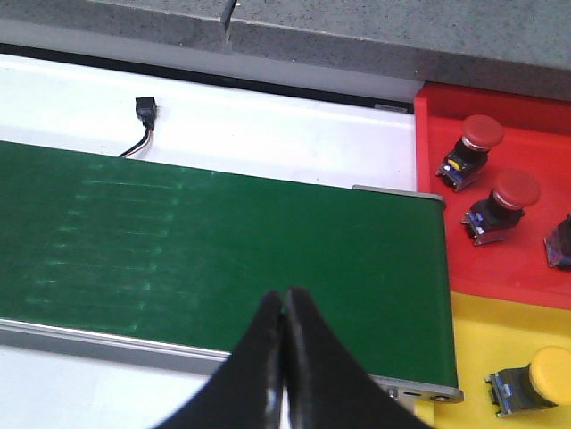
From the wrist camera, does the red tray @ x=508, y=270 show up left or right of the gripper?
right
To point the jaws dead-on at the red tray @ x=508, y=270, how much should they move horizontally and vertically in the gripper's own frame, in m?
right by 0.204m, down by 0.129m
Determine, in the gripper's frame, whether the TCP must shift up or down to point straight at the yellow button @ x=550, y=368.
down
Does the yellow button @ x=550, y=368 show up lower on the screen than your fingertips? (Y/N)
Y
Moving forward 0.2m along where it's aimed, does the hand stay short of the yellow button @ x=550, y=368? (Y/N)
N
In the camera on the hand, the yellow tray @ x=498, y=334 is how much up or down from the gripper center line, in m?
down by 0.163m
